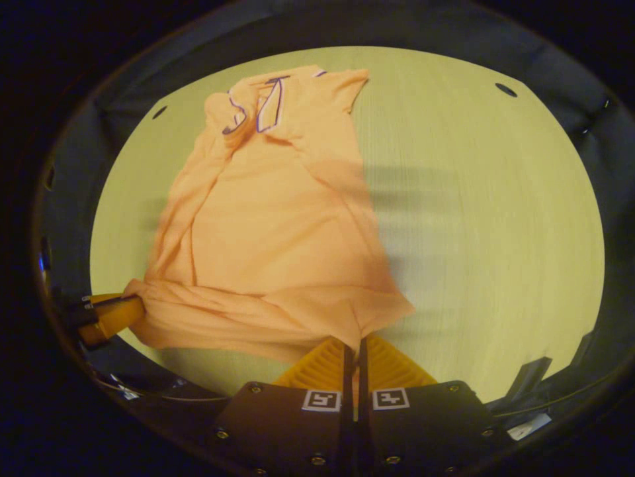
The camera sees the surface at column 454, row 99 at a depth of 7.8 inches.
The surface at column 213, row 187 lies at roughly 9.2 inches from the camera.
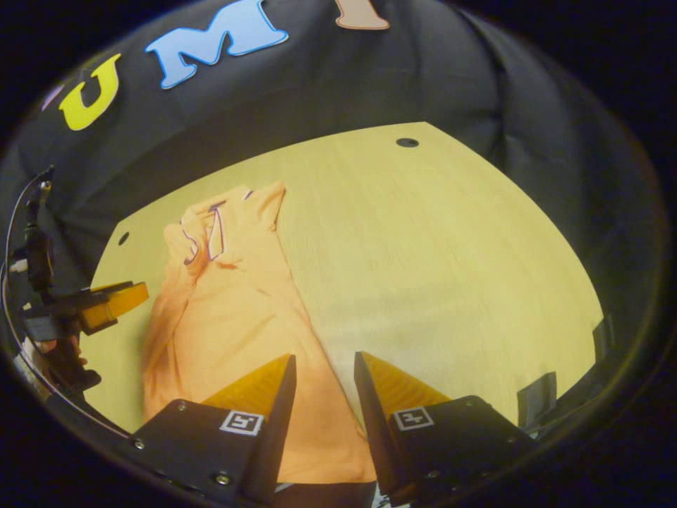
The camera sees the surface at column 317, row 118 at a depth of 19.9 inches.
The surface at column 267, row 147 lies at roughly 21.5 inches from the camera.
